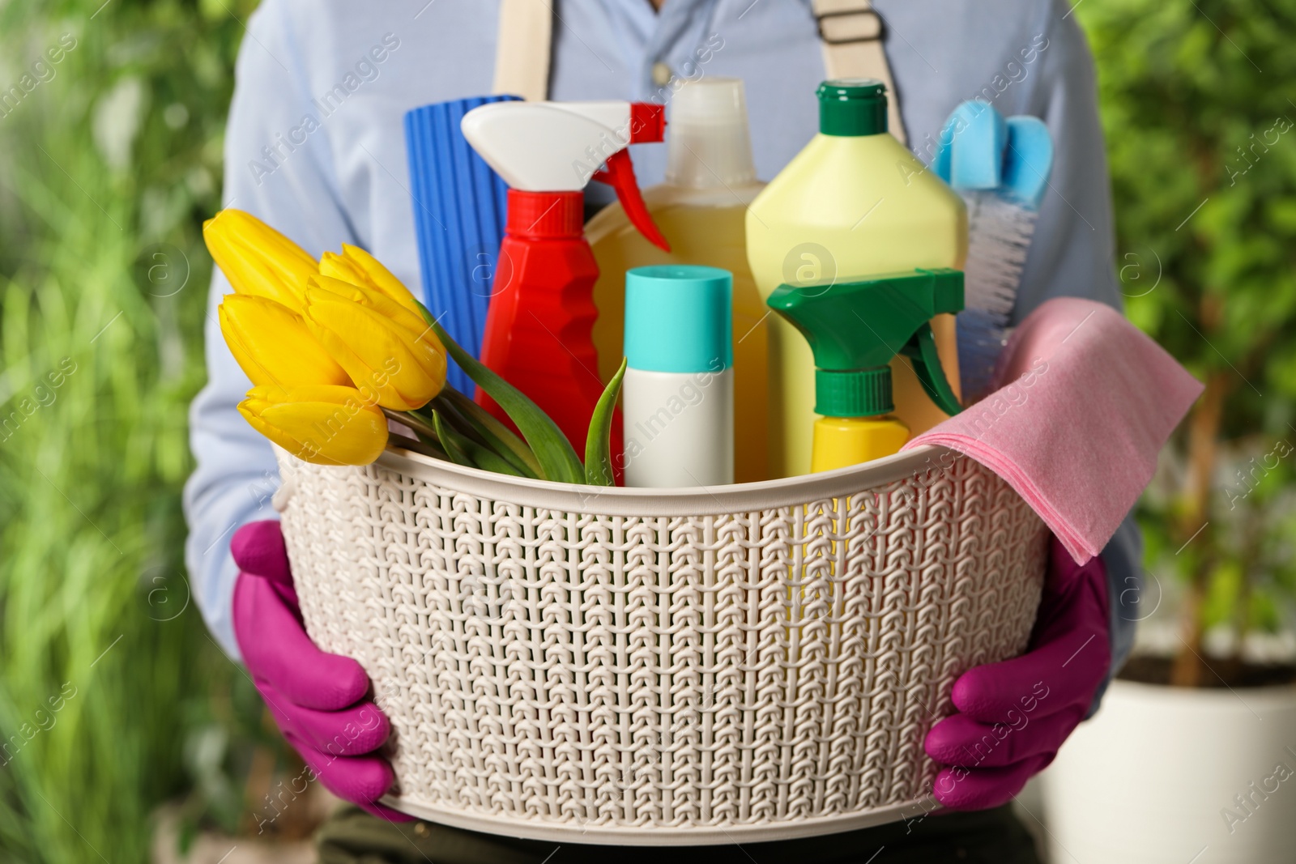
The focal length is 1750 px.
Can you measure the yellow detergent bottle at [697, 241] to the red spray bottle at [555, 245]? Use millimetres. Return JSON.
=> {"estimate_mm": 81}
Is the red spray bottle at [555, 245]'s width under 160 millimeters? Return JSON.
=> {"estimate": true}
what depth is the pink rubber glove at [308, 676] at
Use millimetres. Return JSON.
=> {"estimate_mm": 852}
